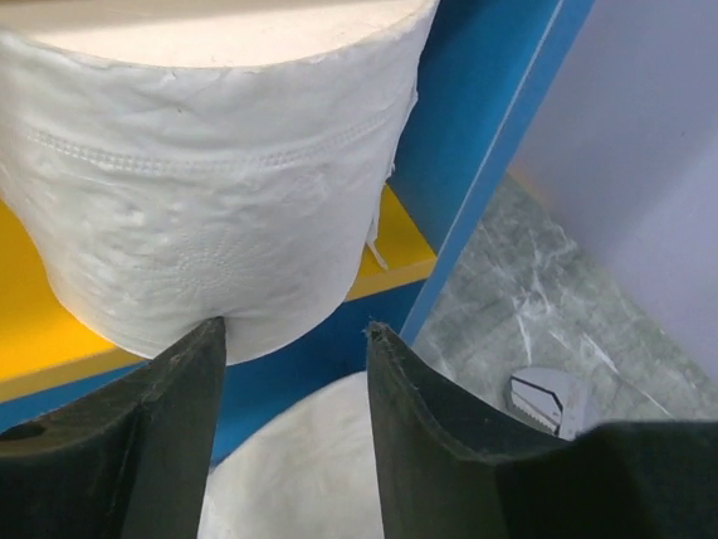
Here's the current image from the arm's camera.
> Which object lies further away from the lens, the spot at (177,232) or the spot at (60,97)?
The spot at (177,232) is the farther one.
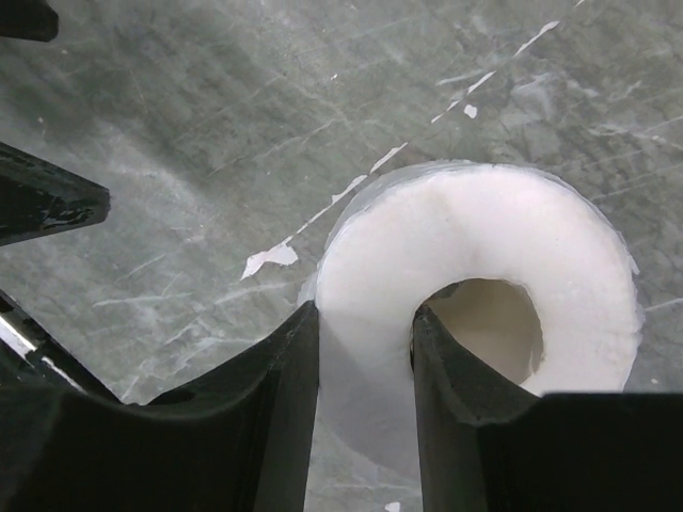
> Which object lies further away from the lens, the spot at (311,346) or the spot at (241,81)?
The spot at (241,81) is the farther one.
